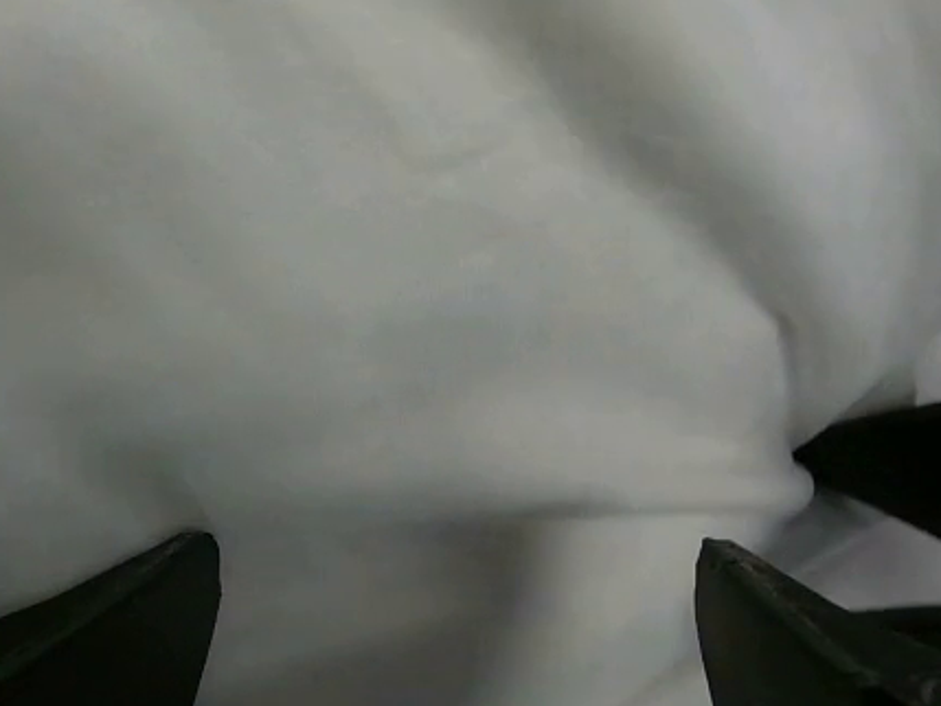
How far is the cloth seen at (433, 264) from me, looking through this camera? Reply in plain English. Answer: 16.1 centimeters, roughly.
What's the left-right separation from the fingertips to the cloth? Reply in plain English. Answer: Around 0.4 centimeters left.
